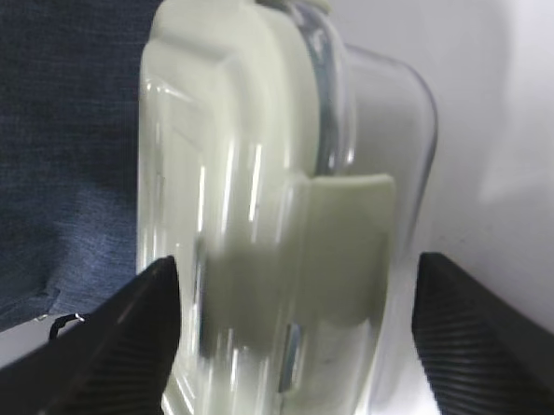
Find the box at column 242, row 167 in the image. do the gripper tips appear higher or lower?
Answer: lower
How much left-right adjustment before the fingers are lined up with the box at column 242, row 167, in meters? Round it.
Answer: left: 0.01
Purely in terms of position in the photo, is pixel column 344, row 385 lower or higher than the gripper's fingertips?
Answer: lower
